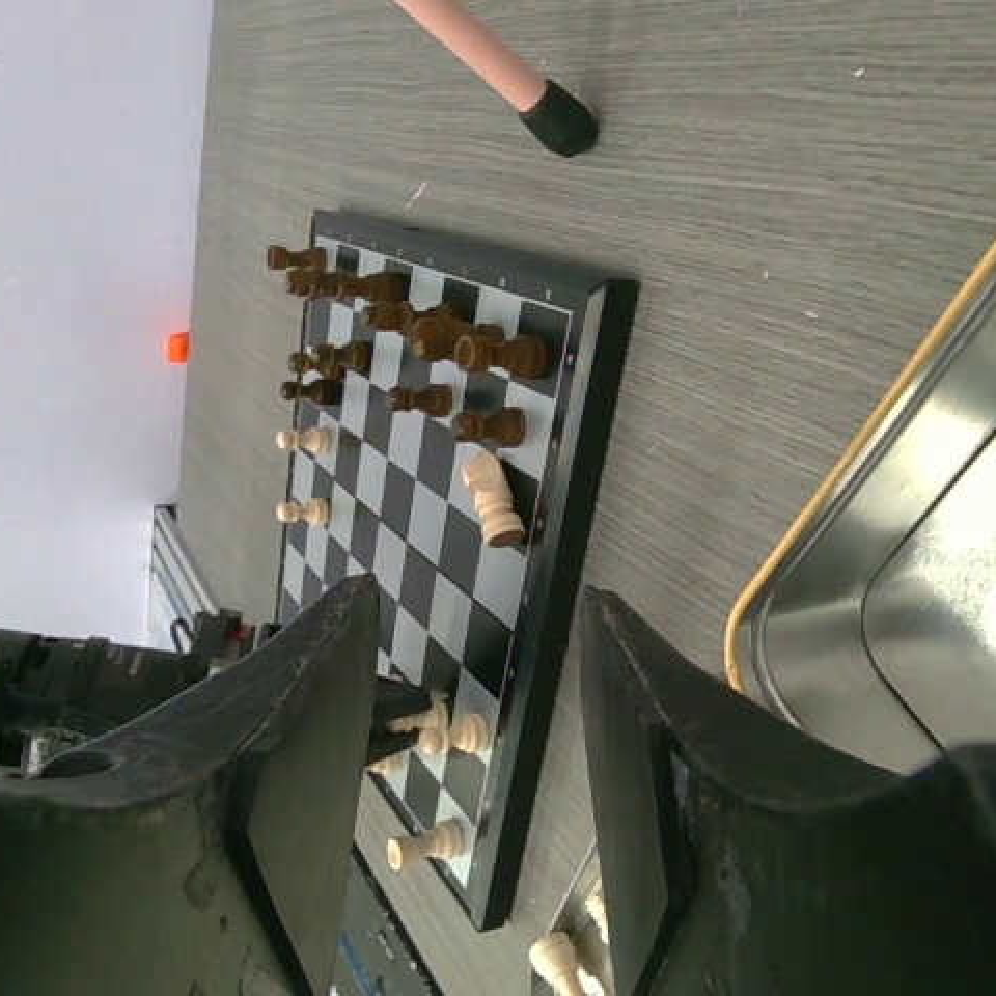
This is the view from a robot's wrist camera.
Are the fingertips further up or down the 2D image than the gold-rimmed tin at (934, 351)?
Down.
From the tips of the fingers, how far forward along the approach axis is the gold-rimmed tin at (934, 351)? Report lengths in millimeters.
47 mm.
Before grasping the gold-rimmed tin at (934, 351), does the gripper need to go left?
Nope.
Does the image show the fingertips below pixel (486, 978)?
Nope.
